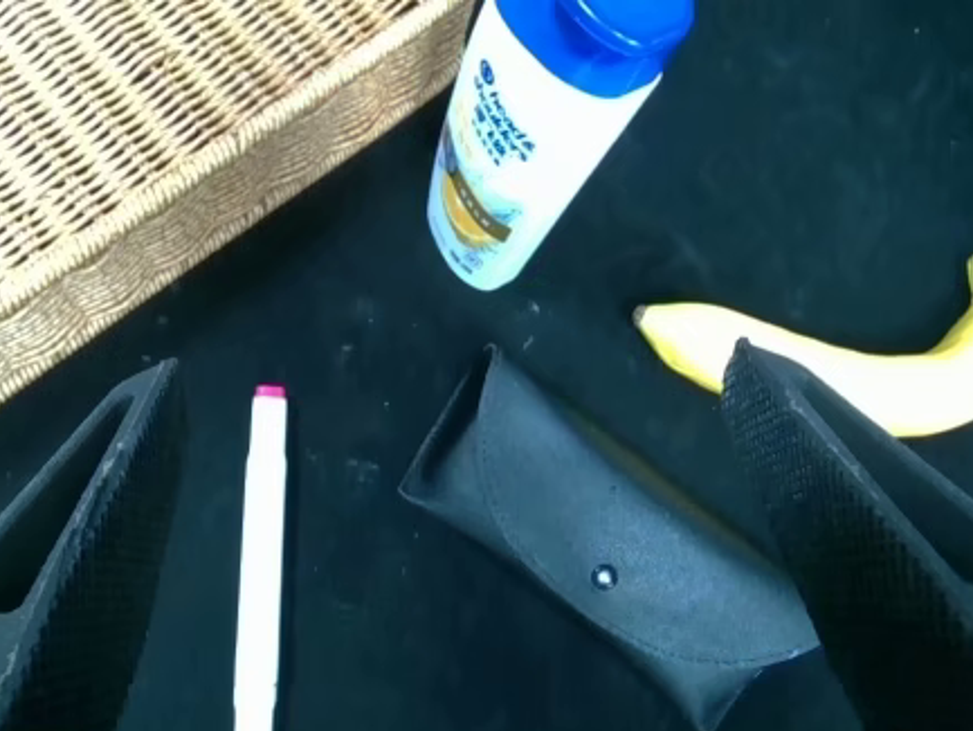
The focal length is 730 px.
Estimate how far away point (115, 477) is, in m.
0.09
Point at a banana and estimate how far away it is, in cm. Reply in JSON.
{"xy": [929, 392], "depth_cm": 30.4}
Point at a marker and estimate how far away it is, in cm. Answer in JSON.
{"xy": [264, 507], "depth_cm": 28.9}
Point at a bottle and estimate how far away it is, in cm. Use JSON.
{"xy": [562, 57], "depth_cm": 18.1}
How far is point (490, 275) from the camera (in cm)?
31.1
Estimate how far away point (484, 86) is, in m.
0.22
